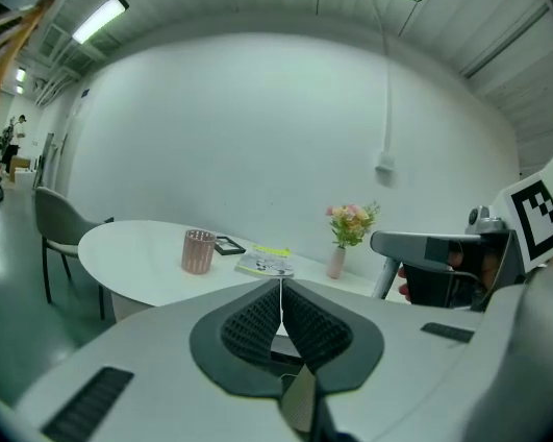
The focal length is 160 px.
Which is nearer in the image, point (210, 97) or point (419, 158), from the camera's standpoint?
point (419, 158)

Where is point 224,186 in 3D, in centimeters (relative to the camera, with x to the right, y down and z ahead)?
(-29.1, -19.1, 83.9)

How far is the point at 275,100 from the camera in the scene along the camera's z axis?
76.1 cm

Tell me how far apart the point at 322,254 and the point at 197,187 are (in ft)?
2.645

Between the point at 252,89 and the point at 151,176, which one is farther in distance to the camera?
the point at 151,176

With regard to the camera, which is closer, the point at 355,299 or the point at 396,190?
the point at 355,299

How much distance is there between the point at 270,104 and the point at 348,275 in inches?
39.73

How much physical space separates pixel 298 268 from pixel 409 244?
1.866 feet

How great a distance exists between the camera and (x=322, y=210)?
0.795m

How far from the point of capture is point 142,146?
2.963 ft

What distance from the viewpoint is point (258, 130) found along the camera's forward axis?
2.589ft

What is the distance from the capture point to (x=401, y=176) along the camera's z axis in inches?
28.65

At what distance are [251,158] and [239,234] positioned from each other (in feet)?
1.368

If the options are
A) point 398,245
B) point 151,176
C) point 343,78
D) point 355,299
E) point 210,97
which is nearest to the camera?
point 355,299

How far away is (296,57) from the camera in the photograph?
0.714m

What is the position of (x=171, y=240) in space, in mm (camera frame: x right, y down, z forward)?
(-412, 83, 559)

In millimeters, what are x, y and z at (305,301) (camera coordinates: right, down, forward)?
(17, 47, 87)

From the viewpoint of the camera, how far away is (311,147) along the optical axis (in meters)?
0.767

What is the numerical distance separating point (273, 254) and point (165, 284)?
0.434 meters

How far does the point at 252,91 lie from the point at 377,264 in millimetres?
1261

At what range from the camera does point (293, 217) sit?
81.5 cm

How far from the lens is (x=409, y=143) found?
0.698m

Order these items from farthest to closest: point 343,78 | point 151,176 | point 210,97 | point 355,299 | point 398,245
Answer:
1. point 151,176
2. point 210,97
3. point 343,78
4. point 398,245
5. point 355,299
